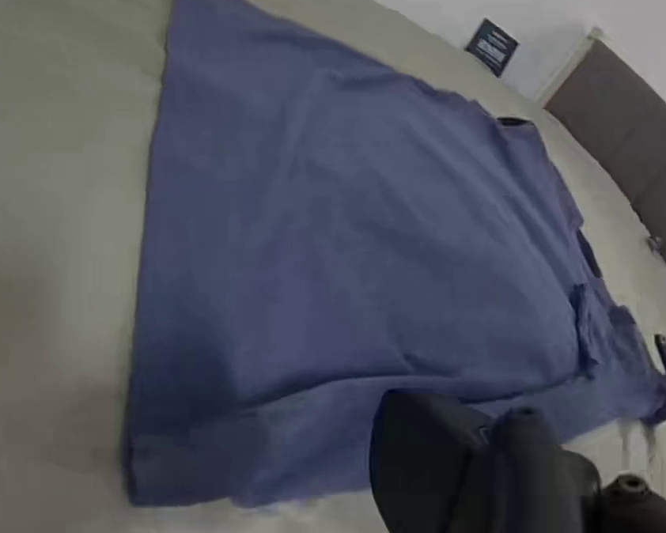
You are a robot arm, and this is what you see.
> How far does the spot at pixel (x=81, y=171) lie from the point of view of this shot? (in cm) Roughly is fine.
21 cm.
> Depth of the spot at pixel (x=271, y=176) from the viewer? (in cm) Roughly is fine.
29 cm.
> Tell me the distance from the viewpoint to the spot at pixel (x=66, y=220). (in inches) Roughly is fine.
7 in.
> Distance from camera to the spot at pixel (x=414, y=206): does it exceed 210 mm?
Yes.
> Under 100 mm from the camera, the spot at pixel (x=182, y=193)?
No.
